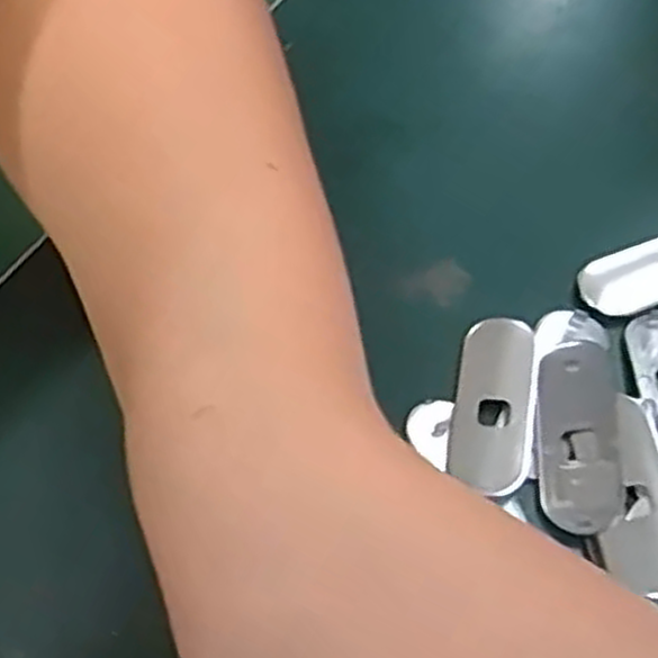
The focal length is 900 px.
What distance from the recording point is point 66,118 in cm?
20.3

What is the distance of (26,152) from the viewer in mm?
212

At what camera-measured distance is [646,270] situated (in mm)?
247

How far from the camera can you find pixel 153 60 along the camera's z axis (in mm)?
195

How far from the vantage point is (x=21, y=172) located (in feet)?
0.717

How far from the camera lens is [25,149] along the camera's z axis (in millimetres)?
213

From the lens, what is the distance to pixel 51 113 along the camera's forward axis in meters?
0.208

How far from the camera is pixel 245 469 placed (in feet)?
0.370

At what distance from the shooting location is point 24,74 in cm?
21.6
